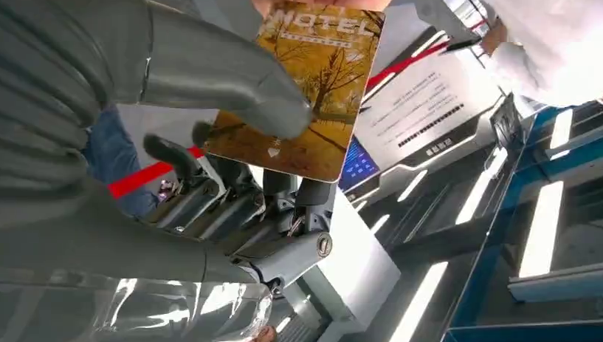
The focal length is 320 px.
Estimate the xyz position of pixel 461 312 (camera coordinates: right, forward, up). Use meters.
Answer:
(1.145, 2.239, -1.014)

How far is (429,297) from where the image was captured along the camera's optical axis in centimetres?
278.5

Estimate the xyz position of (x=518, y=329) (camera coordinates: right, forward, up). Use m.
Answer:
(1.323, 1.899, -0.964)

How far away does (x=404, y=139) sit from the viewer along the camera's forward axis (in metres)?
6.157

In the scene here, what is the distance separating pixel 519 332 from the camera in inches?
74.94

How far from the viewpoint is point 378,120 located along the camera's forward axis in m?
6.241

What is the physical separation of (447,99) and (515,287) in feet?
15.186

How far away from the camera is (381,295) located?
3.328 m

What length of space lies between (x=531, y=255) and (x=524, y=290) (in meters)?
0.343

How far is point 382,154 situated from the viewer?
6222 millimetres

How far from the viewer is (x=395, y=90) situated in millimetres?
6197

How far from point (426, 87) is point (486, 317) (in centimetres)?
480.6

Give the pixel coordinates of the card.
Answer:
(309, 91)

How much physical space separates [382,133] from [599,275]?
4.552 meters

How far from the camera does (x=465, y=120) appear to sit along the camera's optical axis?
235.62 inches
